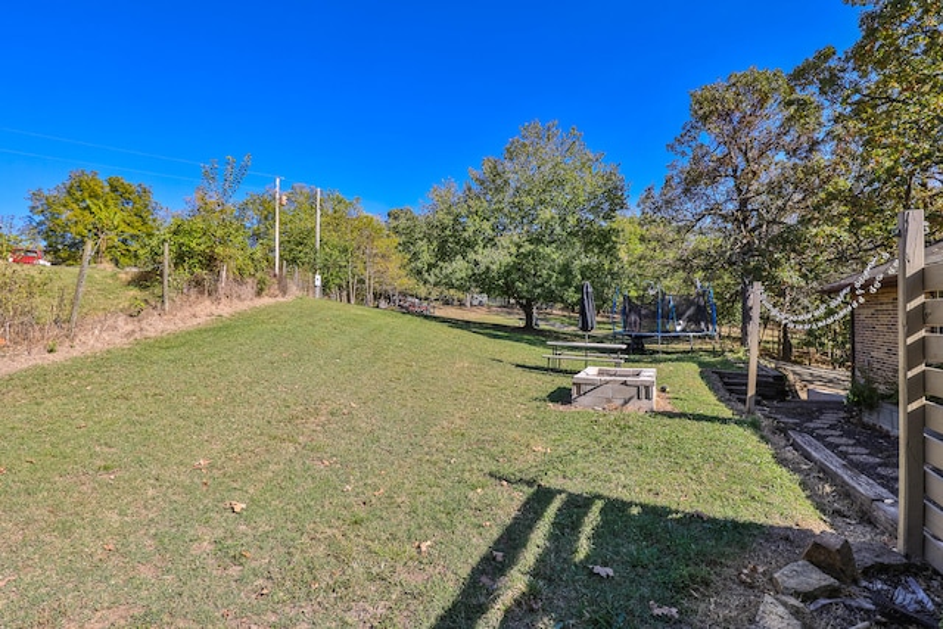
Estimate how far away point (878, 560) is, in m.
2.660
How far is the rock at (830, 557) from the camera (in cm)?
256.2
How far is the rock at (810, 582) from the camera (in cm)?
245.9
